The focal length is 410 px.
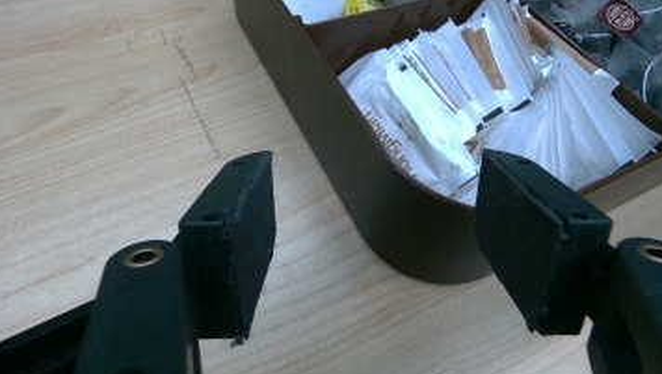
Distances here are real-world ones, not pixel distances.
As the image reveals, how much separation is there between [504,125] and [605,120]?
40mm

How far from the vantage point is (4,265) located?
0.171m

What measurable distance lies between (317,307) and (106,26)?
222mm

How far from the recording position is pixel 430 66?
19.7 cm

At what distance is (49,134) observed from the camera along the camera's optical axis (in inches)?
8.24

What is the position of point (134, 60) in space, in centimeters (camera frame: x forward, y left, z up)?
(24.3, 11.5, 7.4)

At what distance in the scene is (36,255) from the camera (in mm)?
173

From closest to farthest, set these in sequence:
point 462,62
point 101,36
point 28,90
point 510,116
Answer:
point 510,116
point 462,62
point 28,90
point 101,36

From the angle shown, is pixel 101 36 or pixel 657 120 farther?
pixel 101 36

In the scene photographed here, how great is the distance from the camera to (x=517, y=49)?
0.617 ft

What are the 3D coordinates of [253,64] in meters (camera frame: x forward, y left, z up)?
(0.247, 0.046, 0.074)

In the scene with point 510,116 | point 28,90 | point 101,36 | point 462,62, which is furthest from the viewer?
point 101,36

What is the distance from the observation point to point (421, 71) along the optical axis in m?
0.195

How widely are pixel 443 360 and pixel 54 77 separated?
0.249m

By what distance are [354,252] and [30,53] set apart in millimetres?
222

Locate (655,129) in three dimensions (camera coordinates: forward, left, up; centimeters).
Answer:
(16.7, -14.0, 2.5)

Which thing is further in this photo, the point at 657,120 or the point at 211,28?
the point at 211,28

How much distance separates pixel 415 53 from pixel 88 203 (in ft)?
0.564

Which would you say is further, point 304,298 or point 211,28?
point 211,28

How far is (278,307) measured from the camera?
16.5 cm

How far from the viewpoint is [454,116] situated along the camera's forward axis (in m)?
0.178

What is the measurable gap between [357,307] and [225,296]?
97mm

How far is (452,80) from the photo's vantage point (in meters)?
0.189
